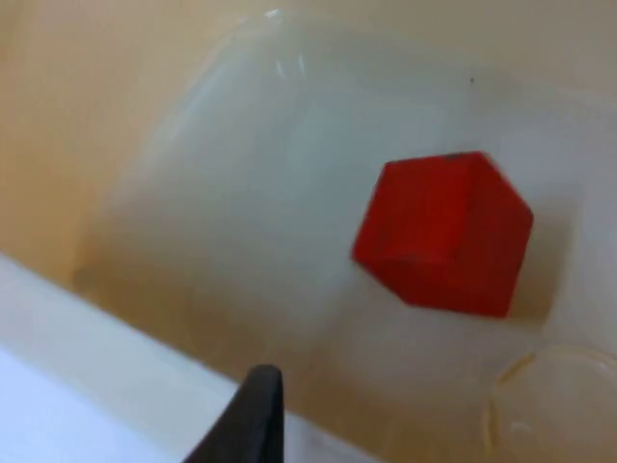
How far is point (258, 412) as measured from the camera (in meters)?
0.093

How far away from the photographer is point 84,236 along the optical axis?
32.1 centimetres

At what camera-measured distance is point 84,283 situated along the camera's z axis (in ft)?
1.023

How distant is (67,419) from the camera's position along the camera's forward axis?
283 millimetres

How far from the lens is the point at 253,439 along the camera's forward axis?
8.4cm

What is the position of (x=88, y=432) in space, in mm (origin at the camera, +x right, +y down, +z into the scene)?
(-103, 87, 279)

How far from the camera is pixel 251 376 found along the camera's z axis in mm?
109

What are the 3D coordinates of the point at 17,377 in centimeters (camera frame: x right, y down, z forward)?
(-14.4, 6.4, 29.5)

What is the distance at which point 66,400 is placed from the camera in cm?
28.6

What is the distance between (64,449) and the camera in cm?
27.8

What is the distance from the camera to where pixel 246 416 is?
3.61 inches
